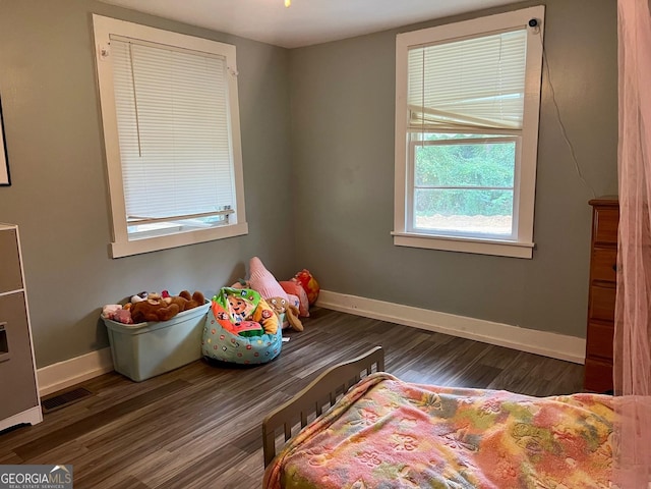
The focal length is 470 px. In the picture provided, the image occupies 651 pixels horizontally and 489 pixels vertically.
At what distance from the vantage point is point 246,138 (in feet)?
13.0

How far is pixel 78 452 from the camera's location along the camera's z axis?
2271 millimetres

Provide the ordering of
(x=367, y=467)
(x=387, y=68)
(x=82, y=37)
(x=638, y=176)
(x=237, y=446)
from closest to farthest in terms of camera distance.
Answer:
(x=638, y=176), (x=367, y=467), (x=237, y=446), (x=82, y=37), (x=387, y=68)

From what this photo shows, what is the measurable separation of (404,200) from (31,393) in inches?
110

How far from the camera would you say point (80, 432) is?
96.2 inches

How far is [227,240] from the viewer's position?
12.7ft

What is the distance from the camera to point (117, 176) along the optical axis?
3.11 m

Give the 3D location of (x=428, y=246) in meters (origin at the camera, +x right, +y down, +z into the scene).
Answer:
(0.82, 0.01, 3.73)

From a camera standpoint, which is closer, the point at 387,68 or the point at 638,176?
the point at 638,176

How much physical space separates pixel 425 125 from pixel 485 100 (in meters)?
0.47

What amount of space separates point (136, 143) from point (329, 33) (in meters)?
1.74

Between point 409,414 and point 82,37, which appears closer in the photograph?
point 409,414

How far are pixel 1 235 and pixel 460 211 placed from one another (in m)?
2.92

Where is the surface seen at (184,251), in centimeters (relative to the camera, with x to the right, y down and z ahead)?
(-107, 5, 356)

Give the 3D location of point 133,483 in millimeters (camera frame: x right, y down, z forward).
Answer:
(-832, 1035, 2045)

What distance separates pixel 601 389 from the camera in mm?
2631

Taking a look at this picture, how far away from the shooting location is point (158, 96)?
10.9ft

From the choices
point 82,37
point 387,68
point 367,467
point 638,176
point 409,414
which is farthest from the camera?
point 387,68

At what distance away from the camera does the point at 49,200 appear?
111 inches

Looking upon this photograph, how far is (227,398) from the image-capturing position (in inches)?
109

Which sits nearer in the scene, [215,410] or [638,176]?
[638,176]

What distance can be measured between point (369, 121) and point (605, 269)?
212 centimetres

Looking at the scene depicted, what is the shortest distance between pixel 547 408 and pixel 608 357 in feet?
4.24
